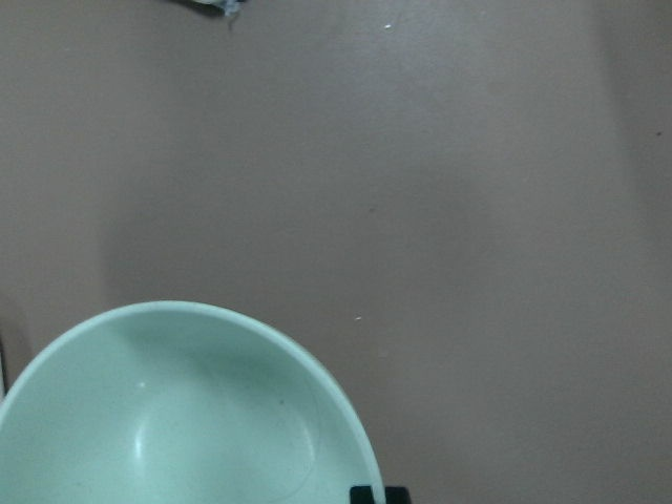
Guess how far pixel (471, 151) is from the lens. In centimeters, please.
30.7 cm.
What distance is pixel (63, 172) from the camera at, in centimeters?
33.2 cm.
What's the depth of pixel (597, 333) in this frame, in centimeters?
29.3 cm.
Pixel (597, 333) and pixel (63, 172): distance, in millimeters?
362 mm.
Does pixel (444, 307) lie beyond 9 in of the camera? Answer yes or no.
Yes.
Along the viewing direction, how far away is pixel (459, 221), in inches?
12.1 in.
